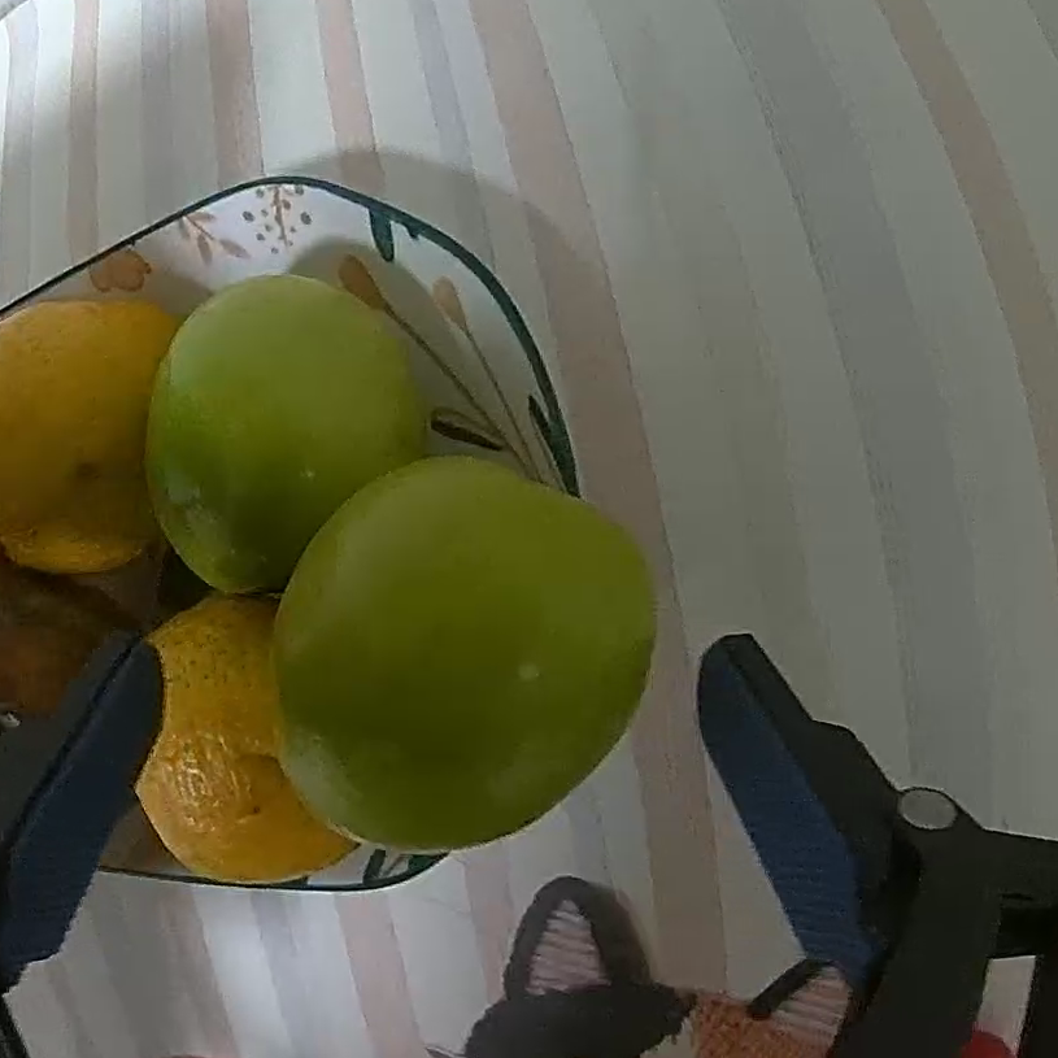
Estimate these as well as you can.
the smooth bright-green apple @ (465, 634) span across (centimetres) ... 5
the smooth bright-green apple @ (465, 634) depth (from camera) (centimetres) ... 9
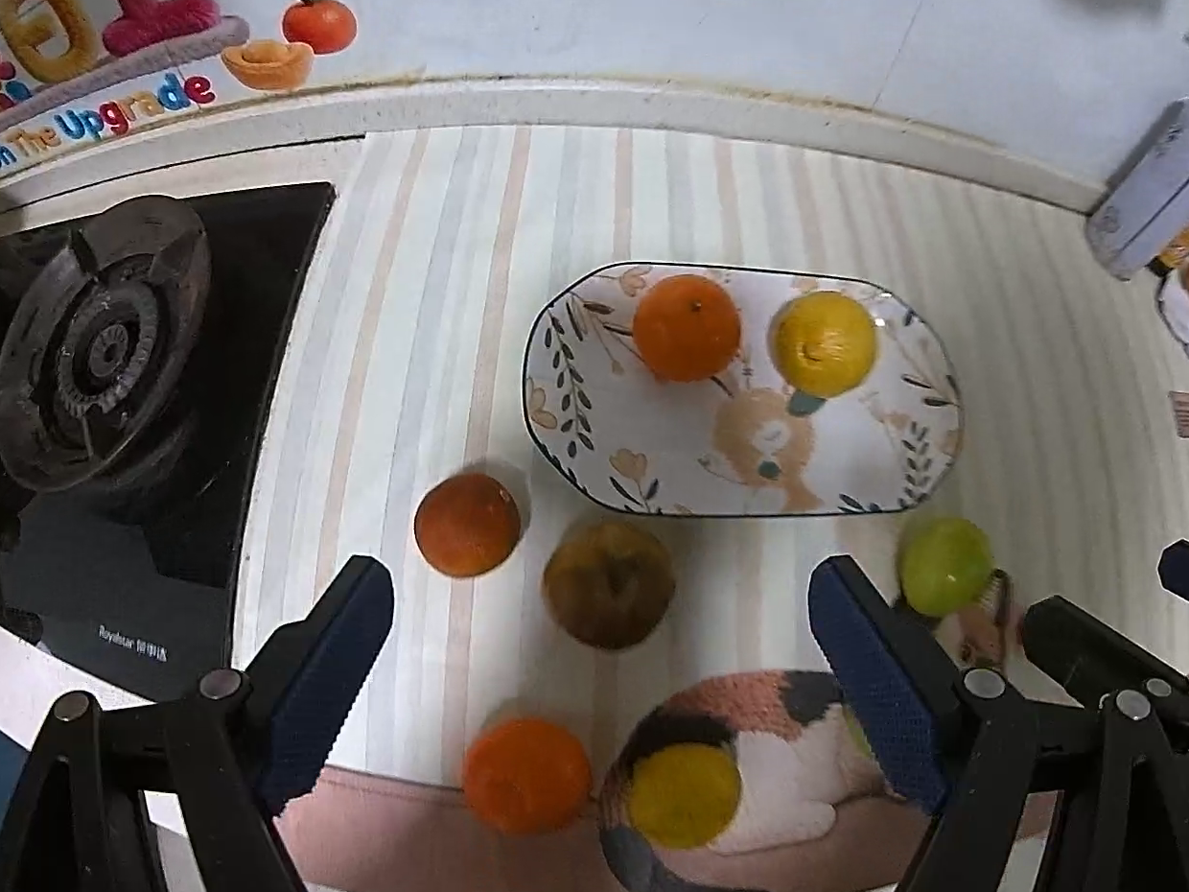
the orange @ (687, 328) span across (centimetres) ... 6
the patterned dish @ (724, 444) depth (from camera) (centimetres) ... 34
